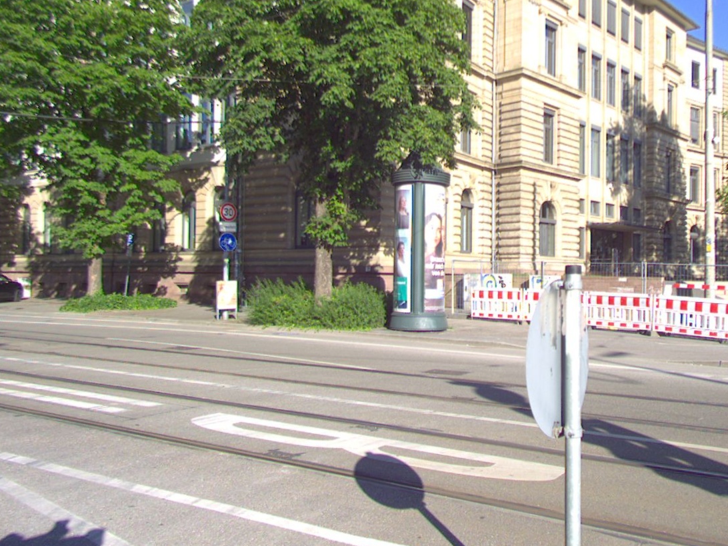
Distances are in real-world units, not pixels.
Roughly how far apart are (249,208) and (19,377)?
65.8ft

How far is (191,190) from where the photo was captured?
33.1m

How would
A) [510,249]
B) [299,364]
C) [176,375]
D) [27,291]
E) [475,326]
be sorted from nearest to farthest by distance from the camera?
[176,375] → [299,364] → [475,326] → [510,249] → [27,291]

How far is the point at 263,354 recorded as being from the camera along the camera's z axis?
13.4 meters

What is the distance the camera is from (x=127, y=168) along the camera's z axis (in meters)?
26.6

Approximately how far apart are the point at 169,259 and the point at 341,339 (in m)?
18.9

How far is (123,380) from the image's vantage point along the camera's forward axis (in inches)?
388

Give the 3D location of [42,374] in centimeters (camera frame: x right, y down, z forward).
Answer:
(-480, 148, 1088)

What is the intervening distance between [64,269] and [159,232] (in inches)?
310

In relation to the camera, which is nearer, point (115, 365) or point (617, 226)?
point (115, 365)

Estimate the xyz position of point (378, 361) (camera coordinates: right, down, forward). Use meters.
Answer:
(0.29, 1.55, 12.09)

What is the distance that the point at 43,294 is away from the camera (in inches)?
1590

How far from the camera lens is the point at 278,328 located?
65.6 feet

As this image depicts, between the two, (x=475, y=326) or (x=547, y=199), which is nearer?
(x=475, y=326)

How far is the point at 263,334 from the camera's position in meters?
19.1

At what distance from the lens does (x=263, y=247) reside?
96.8 ft

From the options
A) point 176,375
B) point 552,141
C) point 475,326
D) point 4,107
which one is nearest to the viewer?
point 176,375

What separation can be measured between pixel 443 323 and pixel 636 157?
2979 cm

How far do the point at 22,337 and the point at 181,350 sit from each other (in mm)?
5733

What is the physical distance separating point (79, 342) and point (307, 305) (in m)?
6.43

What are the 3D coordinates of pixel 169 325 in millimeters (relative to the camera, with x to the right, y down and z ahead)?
(-6286, 1639, 22957)

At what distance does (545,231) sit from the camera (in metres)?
33.9

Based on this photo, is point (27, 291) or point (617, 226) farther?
point (27, 291)
